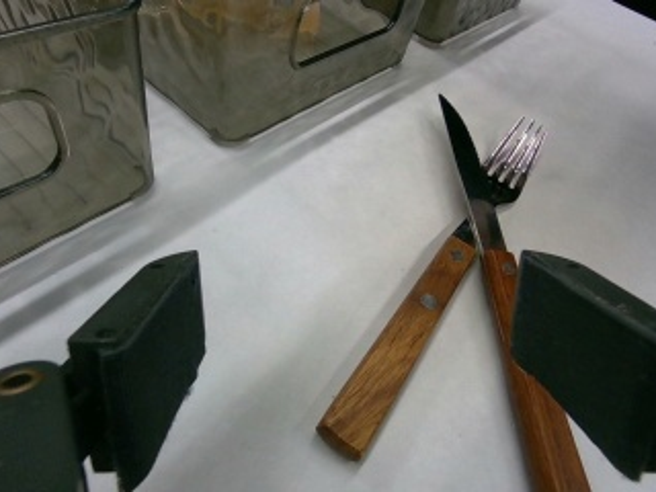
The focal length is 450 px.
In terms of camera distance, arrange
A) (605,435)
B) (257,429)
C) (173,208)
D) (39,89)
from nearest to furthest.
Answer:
(605,435)
(39,89)
(257,429)
(173,208)

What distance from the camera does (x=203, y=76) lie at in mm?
185

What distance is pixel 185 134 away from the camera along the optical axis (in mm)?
207

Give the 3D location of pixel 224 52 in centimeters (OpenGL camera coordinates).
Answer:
(-4.0, 7.4, -16.9)

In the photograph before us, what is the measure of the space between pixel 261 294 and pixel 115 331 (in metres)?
0.100

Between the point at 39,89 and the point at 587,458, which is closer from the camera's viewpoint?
the point at 39,89

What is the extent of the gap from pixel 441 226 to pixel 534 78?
181mm

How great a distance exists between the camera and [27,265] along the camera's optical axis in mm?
151

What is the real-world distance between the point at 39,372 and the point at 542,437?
14.4 cm

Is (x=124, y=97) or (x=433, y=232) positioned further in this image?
(x=433, y=232)

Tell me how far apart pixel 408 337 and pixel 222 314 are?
0.217ft

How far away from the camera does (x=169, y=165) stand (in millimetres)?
194

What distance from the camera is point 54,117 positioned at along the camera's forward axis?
126 mm

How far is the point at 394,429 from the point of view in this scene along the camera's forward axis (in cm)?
14.6

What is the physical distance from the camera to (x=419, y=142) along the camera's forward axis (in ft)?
0.795

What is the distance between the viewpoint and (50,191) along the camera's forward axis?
0.464 ft

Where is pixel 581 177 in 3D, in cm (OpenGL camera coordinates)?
(14.5, 3.9, -25.6)
